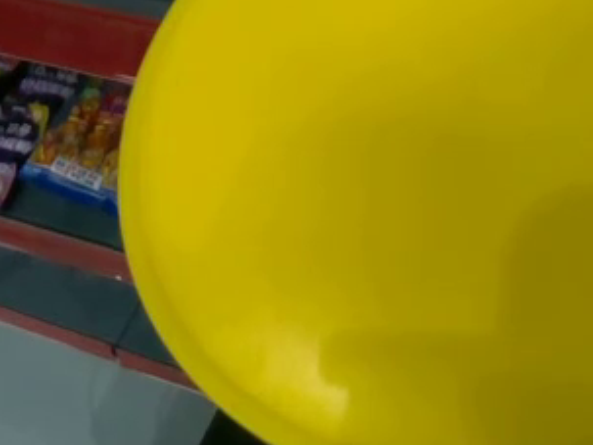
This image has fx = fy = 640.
Of pixel x=4, y=357 and pixel x=12, y=240, the more distant from the viewpoint is pixel x=4, y=357.
Of pixel x=32, y=234 and pixel x=44, y=375, the more distant from the viewpoint is pixel x=44, y=375.
Of pixel x=24, y=267 and pixel x=94, y=146, the more distant from the viewpoint is pixel x=24, y=267.
The photo places pixel x=69, y=216 at a depth of 86 centimetres.
A straight line from pixel x=4, y=357 to pixel x=24, y=267 would be 18 centimetres long.
Going straight from pixel x=94, y=146 to pixel x=44, y=375 covers 65 centimetres.
